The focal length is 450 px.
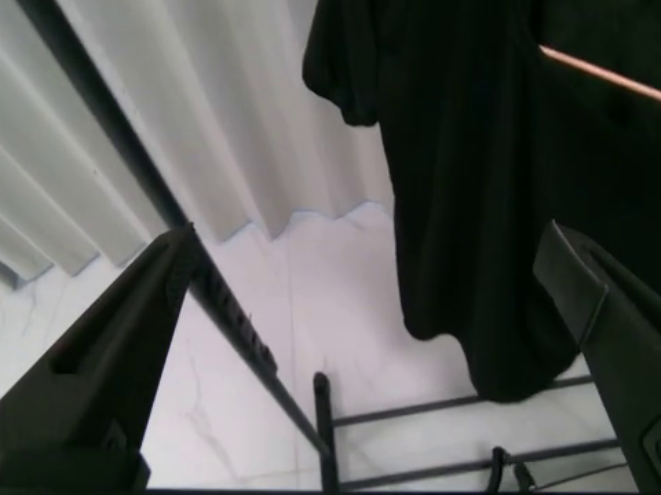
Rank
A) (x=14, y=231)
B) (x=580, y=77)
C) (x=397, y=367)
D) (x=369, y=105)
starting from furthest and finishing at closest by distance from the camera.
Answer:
1. (x=14, y=231)
2. (x=397, y=367)
3. (x=369, y=105)
4. (x=580, y=77)

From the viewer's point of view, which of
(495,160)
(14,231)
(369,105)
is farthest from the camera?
(14,231)

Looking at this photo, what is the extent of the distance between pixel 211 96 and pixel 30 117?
445 mm

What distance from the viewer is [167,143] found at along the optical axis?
1186 mm

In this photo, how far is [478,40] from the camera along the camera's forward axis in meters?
0.351

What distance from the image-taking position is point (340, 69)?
1.697 feet

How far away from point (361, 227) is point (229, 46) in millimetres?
657

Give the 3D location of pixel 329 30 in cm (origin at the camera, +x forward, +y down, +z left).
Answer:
(49.6, -24.0, 0.0)

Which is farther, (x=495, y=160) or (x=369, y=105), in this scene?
(x=369, y=105)

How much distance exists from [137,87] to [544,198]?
0.986 metres

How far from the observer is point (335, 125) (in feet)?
4.033

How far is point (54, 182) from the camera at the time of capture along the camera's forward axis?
4.054 ft

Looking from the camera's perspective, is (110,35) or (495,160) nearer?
(495,160)

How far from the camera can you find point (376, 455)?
101.8 centimetres

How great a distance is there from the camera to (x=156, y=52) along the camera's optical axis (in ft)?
3.352

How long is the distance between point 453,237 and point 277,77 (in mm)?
753

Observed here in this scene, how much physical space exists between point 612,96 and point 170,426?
117.3 cm

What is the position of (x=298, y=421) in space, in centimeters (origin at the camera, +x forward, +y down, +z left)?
(81.3, 31.7, 5.8)

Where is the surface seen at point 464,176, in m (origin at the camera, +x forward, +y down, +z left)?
(0.455, -0.072, -0.137)

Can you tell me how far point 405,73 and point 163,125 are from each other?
884mm

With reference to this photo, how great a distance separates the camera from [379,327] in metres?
1.213

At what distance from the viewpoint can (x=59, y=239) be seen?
1.407 m

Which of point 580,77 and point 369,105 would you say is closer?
point 580,77
